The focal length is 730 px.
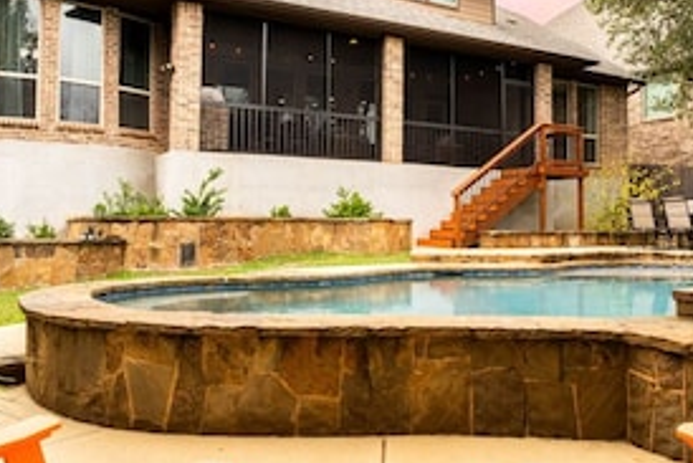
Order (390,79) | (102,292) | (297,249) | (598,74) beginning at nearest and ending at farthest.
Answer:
1. (102,292)
2. (297,249)
3. (390,79)
4. (598,74)

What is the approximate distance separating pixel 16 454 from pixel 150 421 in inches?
88.6

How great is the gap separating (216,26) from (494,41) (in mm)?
6296

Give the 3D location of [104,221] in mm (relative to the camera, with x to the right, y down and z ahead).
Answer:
(-3833, -169, 11653)

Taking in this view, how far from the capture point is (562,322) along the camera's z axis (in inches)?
166

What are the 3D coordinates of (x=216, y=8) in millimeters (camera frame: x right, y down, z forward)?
(-2506, -4295, 14051)

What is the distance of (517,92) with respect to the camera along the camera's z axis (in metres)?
18.5

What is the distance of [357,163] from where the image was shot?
15039 millimetres

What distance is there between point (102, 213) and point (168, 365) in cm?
923

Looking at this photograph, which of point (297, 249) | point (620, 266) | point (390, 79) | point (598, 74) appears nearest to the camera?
point (620, 266)

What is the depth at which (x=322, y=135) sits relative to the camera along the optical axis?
603 inches

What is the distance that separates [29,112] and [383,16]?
7.18 metres

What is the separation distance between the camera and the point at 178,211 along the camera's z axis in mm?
13077

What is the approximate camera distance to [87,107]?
1342cm

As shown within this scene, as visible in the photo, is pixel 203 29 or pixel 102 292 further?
pixel 203 29

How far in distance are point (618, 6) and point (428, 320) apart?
49.8 ft

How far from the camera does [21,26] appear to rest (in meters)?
12.7

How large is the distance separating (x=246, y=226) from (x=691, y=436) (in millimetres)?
10851

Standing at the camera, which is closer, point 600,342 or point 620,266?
point 600,342

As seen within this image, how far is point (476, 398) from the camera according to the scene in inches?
165

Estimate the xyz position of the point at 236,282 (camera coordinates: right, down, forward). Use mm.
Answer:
(-1093, 498, 7307)

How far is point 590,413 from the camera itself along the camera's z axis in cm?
410

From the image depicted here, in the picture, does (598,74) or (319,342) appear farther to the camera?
(598,74)
